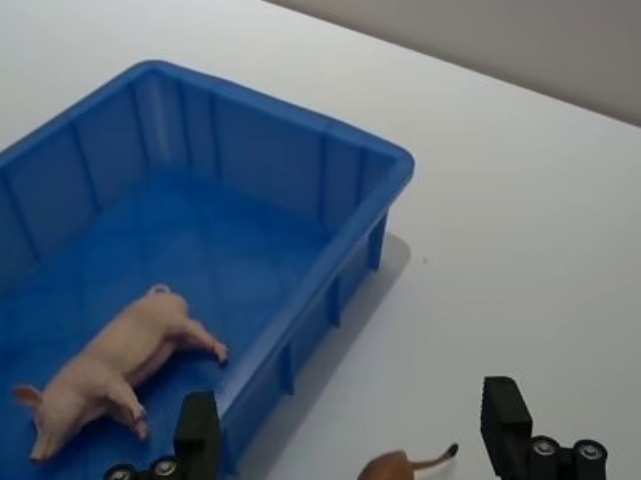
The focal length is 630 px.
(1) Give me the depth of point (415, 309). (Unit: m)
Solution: 0.342 meters.
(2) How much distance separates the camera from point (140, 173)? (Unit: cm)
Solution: 39.8 centimeters.
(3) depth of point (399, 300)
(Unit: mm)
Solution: 347 millimeters.
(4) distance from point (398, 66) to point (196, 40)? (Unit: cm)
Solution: 17.2 centimeters.
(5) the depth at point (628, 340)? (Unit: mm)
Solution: 333 millimeters.
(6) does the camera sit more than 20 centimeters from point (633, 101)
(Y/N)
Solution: Y.
